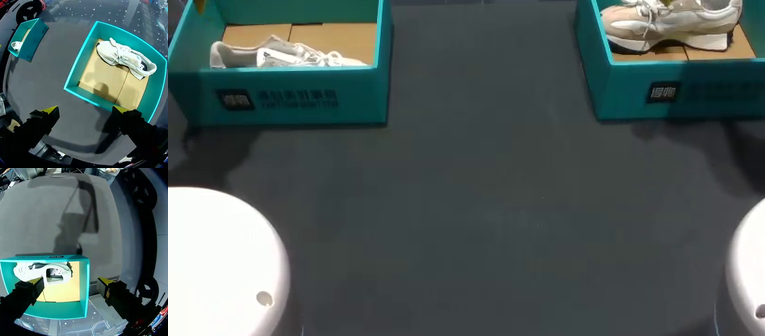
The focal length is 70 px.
the white shoe at (43, 271) depth estimate (mm) = 233
distance from the white shoe at (43, 271) to pixel (105, 214) (mm) = 434
pixel (90, 313) depth (from camera) (mm) = 414
pixel (92, 251) depth (mm) = 383
distance camera to pixel (96, 256) (mm) = 391
depth at pixel (105, 214) (mm) = 391
pixel (38, 218) distance to camera (mm) = 303
